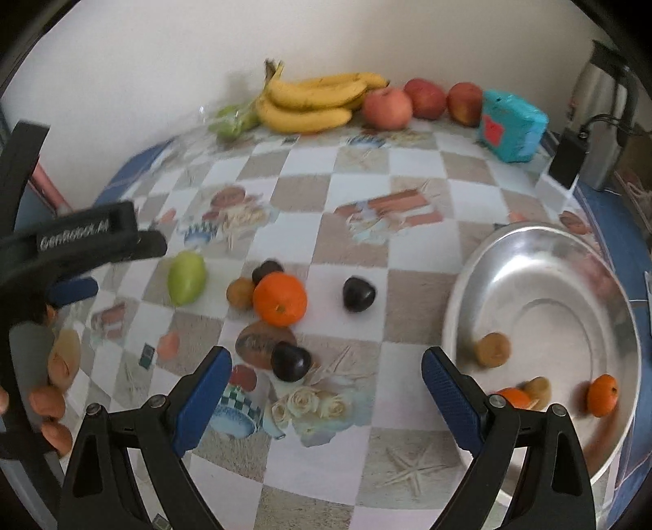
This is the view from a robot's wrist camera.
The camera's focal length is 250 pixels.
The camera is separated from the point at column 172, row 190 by 334 mm.
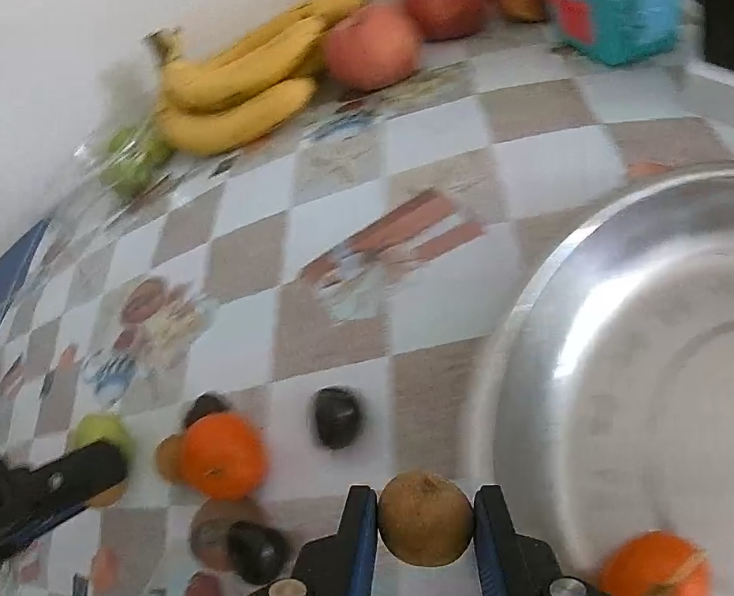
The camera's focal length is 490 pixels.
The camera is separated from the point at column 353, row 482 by 192 mm.
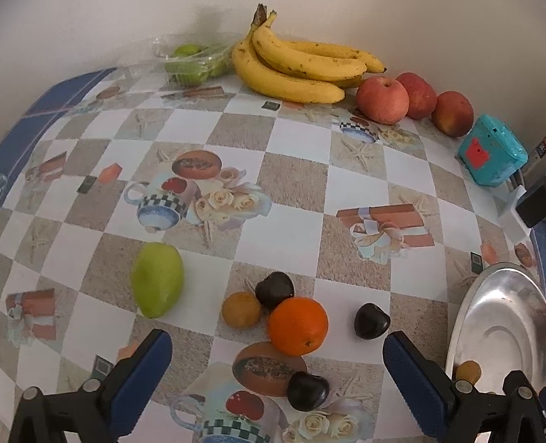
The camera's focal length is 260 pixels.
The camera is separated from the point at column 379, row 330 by 157 mm.
